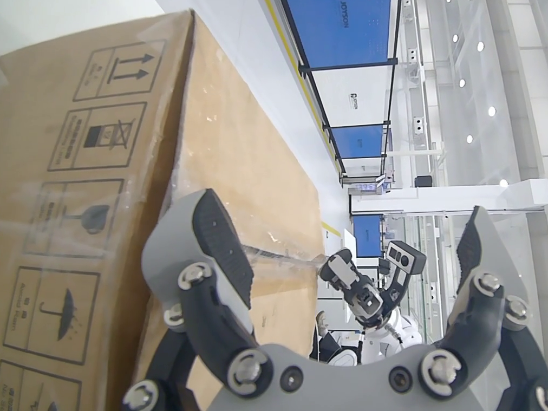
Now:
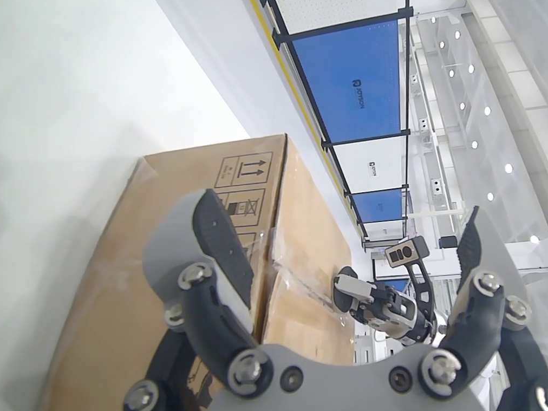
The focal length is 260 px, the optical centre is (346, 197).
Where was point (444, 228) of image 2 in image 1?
[421, 167]
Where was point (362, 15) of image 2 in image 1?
out of view
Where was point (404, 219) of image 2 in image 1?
[383, 156]
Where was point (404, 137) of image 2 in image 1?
[390, 68]
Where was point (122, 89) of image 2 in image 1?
out of view
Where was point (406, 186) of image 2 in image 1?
[388, 122]
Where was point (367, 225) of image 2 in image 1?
[345, 161]
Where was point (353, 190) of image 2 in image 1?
[332, 124]
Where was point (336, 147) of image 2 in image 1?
[315, 73]
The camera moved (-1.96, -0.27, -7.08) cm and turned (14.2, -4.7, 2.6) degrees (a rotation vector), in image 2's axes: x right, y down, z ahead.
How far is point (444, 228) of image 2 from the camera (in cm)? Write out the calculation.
Same point in image 1: (421, 167)
Lens distortion: small
Without the rotation = (421, 167) rotated by (-14.2, 4.7, -2.6) degrees = (445, 228)
Shift in x = 445 - 444 = 1 px, too small to triangulate
Estimated depth ≈ 739.0 cm
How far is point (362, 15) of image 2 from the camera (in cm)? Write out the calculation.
Same point in image 1: out of view, so can't triangulate
Estimated depth ≈ 201.9 cm
